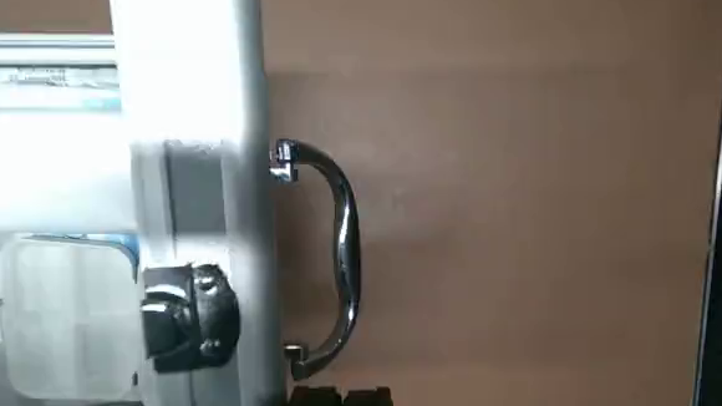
Q1. How wide does the hand have to open to take the latch?
(A) 1cm
(B) 3cm
A1. B

